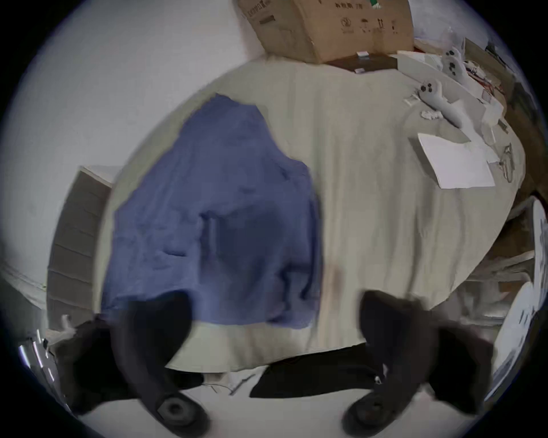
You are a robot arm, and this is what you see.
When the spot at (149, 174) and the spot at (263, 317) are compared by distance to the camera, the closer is the spot at (263, 317).
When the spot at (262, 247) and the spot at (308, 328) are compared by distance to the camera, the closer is the spot at (308, 328).
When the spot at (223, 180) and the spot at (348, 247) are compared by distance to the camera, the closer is the spot at (348, 247).
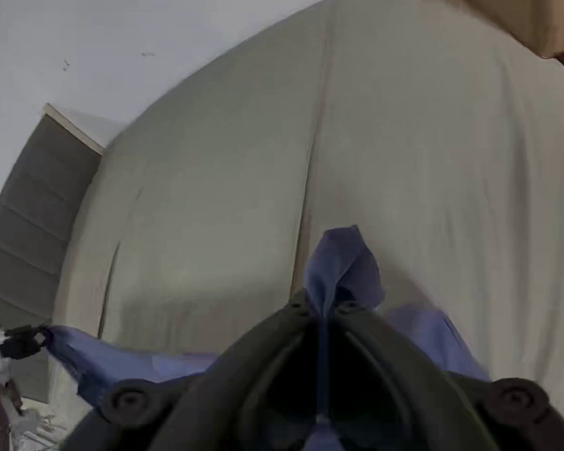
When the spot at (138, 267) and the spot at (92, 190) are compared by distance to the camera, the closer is the spot at (138, 267).
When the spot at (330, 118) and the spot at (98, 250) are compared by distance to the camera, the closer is the spot at (330, 118).
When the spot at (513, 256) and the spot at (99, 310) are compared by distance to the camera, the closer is the spot at (513, 256).
